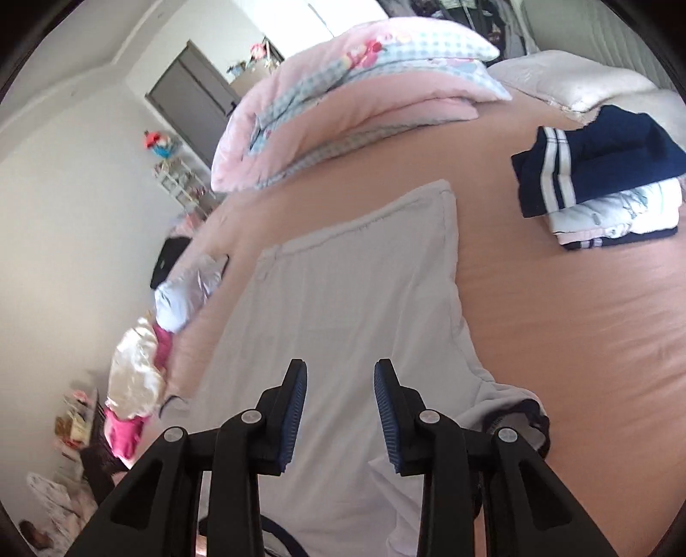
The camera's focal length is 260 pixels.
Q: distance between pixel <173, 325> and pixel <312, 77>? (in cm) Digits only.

71.6

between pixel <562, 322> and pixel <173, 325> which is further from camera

pixel <173, 325>

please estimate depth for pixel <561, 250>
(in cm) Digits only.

19.9

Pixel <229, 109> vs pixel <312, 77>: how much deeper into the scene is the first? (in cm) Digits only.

144.5

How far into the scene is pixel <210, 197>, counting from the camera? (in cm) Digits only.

234.7

